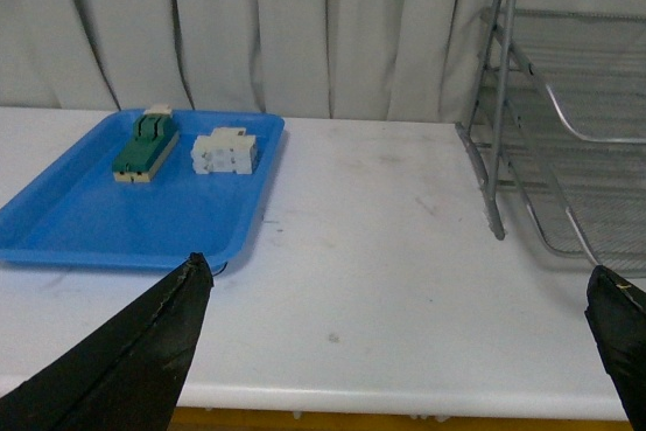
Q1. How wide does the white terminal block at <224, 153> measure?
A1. 8.1 cm.

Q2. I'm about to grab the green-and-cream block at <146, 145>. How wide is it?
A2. 5.4 cm.

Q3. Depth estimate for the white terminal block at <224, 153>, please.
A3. 59.5 cm.

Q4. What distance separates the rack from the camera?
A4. 52.5 cm.

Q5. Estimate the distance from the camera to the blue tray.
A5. 52.8 cm.

